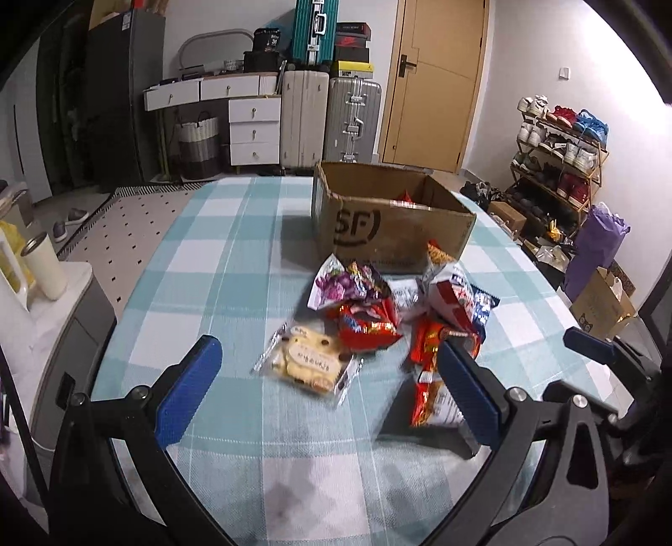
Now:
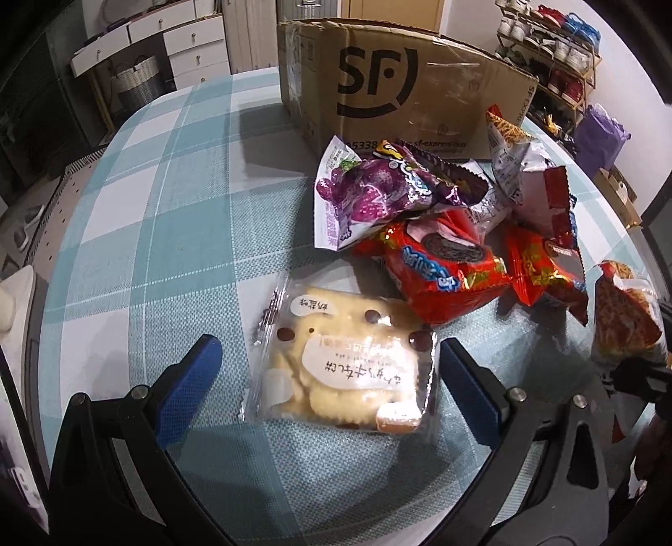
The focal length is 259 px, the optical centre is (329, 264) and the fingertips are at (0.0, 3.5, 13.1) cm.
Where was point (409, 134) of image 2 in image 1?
[375, 256]
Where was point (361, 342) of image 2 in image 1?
[317, 351]
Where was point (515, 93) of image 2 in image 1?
[453, 229]
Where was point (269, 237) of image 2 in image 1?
[287, 301]
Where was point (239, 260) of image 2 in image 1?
[269, 308]
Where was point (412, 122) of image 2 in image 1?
[376, 250]
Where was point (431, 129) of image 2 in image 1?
[390, 254]
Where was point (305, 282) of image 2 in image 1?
[300, 322]
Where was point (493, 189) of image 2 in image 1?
[418, 293]
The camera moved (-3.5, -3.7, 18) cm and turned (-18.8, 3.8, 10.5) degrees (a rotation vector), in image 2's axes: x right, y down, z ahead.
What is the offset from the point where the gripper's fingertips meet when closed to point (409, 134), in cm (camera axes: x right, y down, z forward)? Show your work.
Same point in image 1: (375, 256)
Lens distortion: too large to triangulate
Depth by eye ≈ 17.4 cm
Right of the camera ≈ 6.1 cm
Down from the camera ≈ -10.0 cm
Offset = (right, down, depth) - fingertips = (6.1, -10.0, 17.4) - (0.0, 3.5, 13.1) = (6.1, -13.5, 4.3) cm
Between the fingers? no
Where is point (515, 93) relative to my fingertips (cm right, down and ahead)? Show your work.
Same point in image 1: (453, 229)
Lens distortion: too large to triangulate
Depth by eye ≈ 14.4 cm
Right of the camera ≈ 16.4 cm
Down from the camera ≈ -15.1 cm
Offset = (right, down, depth) - fingertips = (16.4, -15.1, 14.4) - (0.0, 3.5, 13.1) = (16.4, -18.6, 1.3) cm
Between the fingers? no
